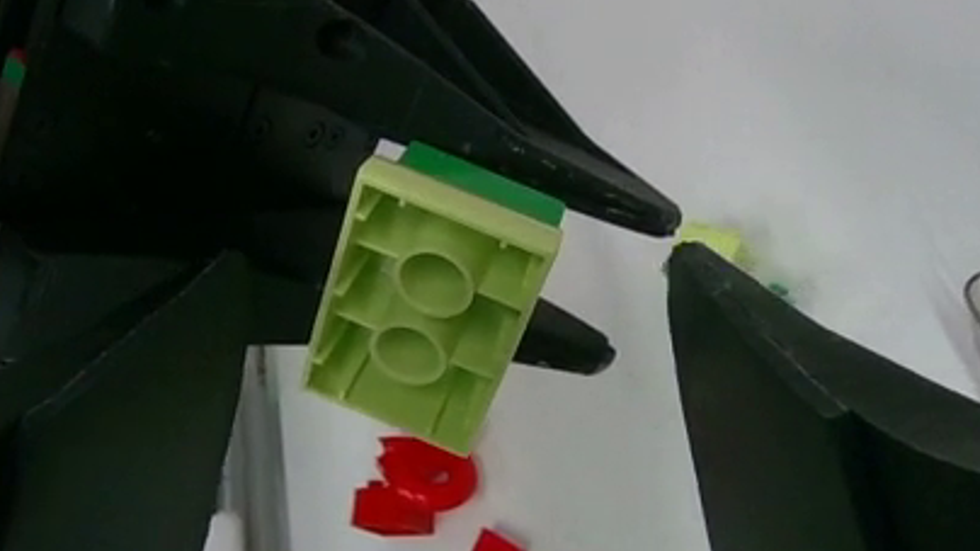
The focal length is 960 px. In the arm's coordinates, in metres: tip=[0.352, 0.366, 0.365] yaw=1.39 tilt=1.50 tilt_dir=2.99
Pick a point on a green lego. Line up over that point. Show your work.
Green lego: at (435, 280)
Where the gripper would land: (475, 282)
Error right in the image ≈ -0.006 m
Error up in the image ≈ 0.001 m
Image right, in the arm's axes = (cos(yaw), sin(yaw)) = (cos(1.39), sin(1.39)) = (0.180, 0.984)
Image up, in the arm's axes = (-sin(yaw), cos(yaw)) = (-0.984, 0.180)
Move = error right * image right + error up * image up = -0.006 * (0.180, 0.984) + 0.001 * (-0.984, 0.180) = (-0.002, -0.006) m
Goal = tip + move = (0.352, 0.366) + (-0.002, -0.006) = (0.350, 0.360) m
Length of the move = sqrt((-0.002)^2 + (-0.006)^2) = 0.006 m
Lined up to begin with (within 0.02 m)? 0.006 < 0.02, so yes
